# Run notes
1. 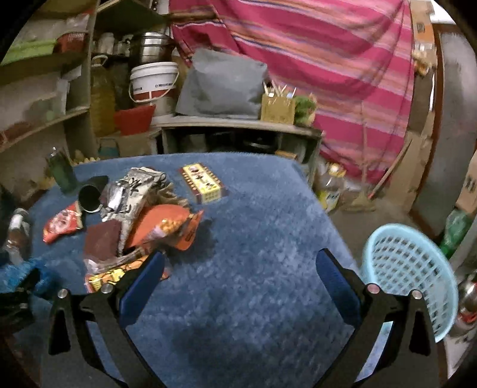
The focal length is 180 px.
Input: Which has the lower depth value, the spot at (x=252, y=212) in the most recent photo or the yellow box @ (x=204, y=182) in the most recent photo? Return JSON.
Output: {"result": "spot at (x=252, y=212) in the most recent photo"}
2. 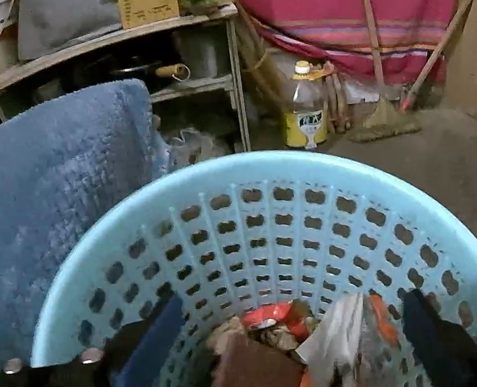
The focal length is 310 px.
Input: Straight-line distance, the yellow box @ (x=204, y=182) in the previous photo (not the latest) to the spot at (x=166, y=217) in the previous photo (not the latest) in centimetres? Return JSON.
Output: {"result_cm": 17.3}
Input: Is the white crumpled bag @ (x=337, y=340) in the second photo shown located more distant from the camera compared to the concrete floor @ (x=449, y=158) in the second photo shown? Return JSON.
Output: {"result": false}
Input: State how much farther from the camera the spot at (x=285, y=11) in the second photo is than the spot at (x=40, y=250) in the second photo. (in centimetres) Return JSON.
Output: {"result_cm": 84.0}
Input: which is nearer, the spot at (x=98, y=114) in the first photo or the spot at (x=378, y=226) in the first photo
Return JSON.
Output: {"result": "spot at (x=98, y=114) in the first photo"}
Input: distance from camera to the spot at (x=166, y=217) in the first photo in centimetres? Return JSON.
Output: {"result_cm": 18.0}
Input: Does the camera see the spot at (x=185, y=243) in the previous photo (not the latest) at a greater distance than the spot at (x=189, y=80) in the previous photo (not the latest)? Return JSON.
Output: {"result": false}
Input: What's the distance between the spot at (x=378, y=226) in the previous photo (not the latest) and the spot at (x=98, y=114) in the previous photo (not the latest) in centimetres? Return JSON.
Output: {"result_cm": 191.5}
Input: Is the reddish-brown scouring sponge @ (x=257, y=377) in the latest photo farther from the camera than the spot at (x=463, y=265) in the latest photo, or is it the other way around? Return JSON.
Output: {"result": "reddish-brown scouring sponge @ (x=257, y=377) in the latest photo"}
